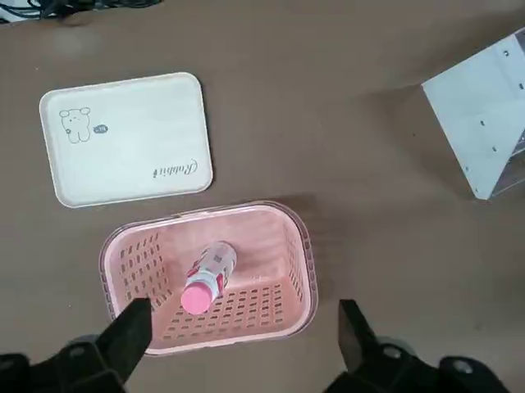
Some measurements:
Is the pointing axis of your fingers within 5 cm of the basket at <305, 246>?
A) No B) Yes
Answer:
A
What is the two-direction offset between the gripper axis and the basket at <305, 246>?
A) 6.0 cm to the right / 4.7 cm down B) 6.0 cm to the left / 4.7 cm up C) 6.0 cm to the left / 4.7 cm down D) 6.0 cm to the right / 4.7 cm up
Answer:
A
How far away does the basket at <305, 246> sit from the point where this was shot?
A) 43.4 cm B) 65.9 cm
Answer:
A
